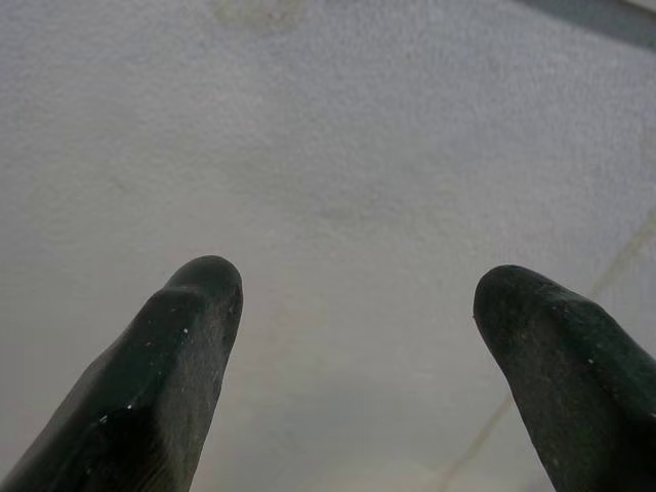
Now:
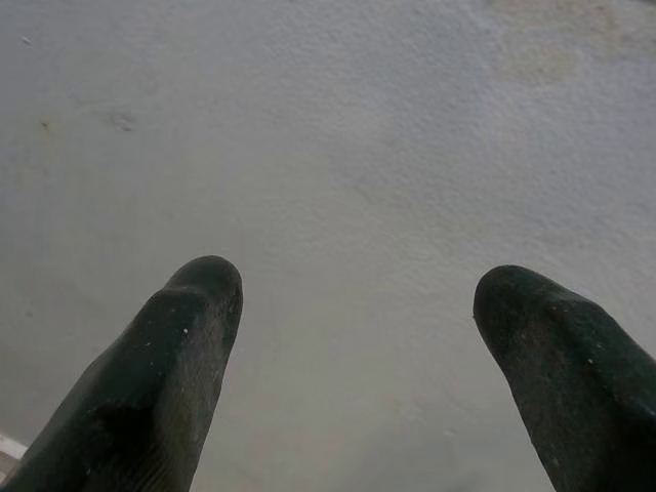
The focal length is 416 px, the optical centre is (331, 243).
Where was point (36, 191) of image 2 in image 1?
out of view
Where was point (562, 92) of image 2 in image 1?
[300, 43]
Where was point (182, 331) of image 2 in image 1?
on the gripper
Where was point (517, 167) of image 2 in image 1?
[274, 134]
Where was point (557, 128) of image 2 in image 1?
[305, 86]
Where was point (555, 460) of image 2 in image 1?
on the gripper
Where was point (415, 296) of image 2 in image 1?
hidden
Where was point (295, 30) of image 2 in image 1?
out of view
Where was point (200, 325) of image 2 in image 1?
on the gripper
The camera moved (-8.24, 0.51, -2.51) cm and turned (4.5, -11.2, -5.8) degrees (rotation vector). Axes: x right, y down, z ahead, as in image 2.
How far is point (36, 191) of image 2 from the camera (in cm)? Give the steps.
In image 1: out of view, so can't triangulate
Estimated depth ~ 32.6 cm
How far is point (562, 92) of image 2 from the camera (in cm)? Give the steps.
In image 1: (300, 43)
Lens distortion: small
Without the rotation = (300, 43) rotated by (-4.5, 11.2, 5.8) degrees = (400, 82)
Disparity in x = 400 - 562 = -162 px
Pixels from centre = 400 - 331 = 69 px
Depth = (focal length * move right - pixels from centre * move ahead) / disparity = (416 * (-8.24) - 69 * (-2.51)) / (-162) = (-3427.84 - (-173.19)) / (-162) = -3254.65 / (-162) = 20.1 cm
